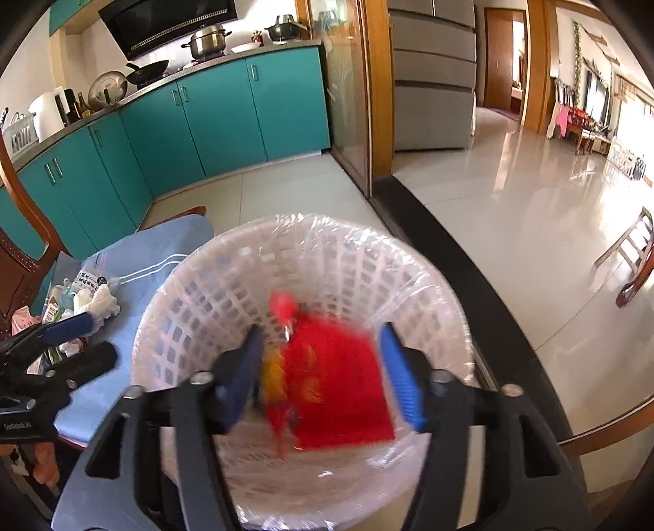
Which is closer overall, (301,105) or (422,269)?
(422,269)

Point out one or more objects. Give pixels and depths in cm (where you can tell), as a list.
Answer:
- wooden chair [637, 262]
- dark threshold strip [469, 286]: 74.3 cm
- white lattice waste basket [204, 303]: 25.0 cm

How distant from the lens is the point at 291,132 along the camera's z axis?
1.429m

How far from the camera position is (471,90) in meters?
1.217

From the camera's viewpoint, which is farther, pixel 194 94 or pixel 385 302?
pixel 194 94

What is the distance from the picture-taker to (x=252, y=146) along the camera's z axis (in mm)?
1425

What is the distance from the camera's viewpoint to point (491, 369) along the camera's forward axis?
0.538 metres

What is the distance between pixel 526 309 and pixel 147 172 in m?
2.142

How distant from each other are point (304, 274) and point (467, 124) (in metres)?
1.864

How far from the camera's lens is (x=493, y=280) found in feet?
2.557

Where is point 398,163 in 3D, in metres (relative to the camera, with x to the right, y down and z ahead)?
(0.470, -0.642, 1.442)

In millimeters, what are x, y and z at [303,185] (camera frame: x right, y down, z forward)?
(-109, -439, 1330)

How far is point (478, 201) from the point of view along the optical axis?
1127 millimetres

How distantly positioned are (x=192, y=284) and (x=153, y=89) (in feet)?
5.028

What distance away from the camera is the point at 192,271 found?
0.240 m

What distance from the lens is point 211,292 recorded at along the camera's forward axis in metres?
0.259

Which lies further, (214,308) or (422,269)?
(214,308)

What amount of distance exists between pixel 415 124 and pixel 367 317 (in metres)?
1.540
